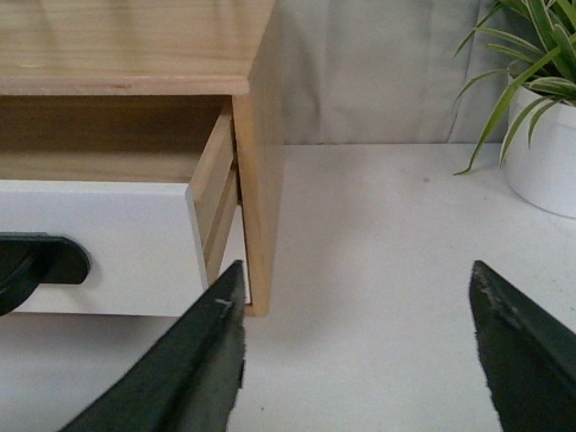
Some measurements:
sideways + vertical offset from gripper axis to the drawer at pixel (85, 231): Left 11.1 cm, down 6.5 cm.
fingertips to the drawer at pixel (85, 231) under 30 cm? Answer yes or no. Yes.
